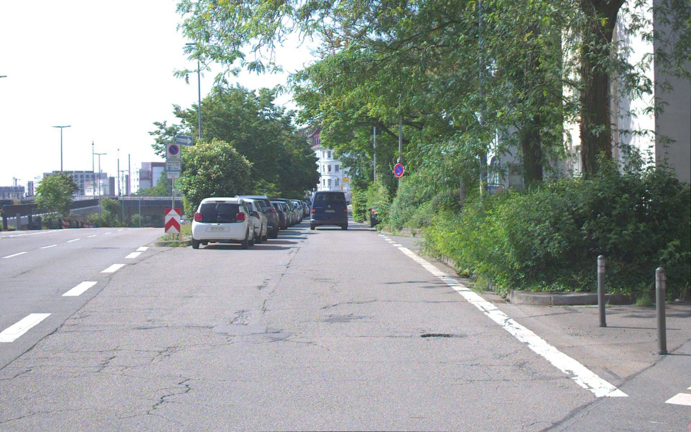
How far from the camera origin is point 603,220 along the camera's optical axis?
18.0 m

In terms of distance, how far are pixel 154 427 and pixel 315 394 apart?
1699 mm

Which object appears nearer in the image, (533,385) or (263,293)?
(533,385)

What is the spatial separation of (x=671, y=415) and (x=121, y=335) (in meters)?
6.57

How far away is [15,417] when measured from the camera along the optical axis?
8.26 m

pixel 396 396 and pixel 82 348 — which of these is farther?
pixel 82 348

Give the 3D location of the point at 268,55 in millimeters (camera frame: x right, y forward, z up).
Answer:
(-1475, 24372, 3056)

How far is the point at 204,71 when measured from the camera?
2246cm

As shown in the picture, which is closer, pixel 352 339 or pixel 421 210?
pixel 352 339

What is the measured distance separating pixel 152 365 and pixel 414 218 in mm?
40892

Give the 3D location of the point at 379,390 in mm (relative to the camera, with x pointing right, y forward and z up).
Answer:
(280, 9582, -1378)

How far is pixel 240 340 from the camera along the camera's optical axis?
1273cm

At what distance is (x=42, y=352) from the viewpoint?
38.3 ft

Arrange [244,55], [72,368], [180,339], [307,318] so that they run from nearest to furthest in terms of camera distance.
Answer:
[72,368] < [180,339] < [307,318] < [244,55]

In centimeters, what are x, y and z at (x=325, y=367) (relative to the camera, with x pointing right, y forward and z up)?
(-15, 1073, -135)

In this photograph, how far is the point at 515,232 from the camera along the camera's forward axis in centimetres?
1765

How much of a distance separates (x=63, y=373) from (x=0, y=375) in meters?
0.52

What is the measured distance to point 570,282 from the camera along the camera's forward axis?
17.4 m

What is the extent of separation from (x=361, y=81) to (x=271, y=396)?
18540mm

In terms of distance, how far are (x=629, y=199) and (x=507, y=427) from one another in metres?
10.3

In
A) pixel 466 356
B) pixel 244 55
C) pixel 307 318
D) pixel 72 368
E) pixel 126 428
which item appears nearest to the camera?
pixel 126 428

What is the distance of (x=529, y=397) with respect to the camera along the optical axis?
9.18 m

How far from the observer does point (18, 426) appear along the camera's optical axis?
7.93m
